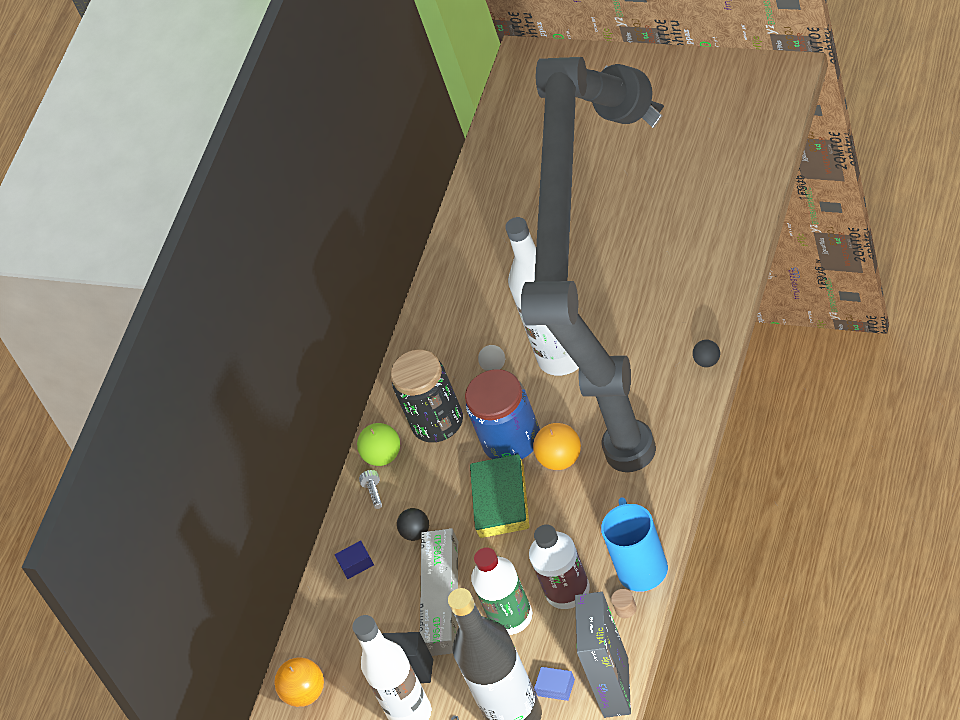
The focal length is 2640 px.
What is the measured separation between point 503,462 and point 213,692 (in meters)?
0.552

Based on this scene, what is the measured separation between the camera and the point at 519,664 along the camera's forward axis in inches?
134.09

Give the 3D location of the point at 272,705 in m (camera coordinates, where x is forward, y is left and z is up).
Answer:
(3.618, 0.284, -0.474)

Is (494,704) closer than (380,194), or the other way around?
(494,704)

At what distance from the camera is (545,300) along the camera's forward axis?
3.281m

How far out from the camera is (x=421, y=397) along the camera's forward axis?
12.230 feet

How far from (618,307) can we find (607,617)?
0.637 m

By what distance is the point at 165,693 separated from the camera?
12.148ft

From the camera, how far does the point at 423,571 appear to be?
11.965ft

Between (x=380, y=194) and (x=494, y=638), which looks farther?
(x=380, y=194)

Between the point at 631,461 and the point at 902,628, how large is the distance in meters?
0.830

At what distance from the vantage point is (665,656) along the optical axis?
4369 millimetres

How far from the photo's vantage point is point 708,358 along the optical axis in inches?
147.82

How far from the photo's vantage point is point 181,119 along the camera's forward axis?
4.449 metres

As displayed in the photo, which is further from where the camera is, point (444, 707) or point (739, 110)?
point (739, 110)

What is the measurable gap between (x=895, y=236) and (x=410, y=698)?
1680 mm

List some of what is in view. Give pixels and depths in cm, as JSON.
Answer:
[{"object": "block", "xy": [354, 559], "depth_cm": 370.0}]

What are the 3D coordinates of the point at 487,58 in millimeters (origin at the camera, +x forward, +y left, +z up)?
(4732, -13, 541)
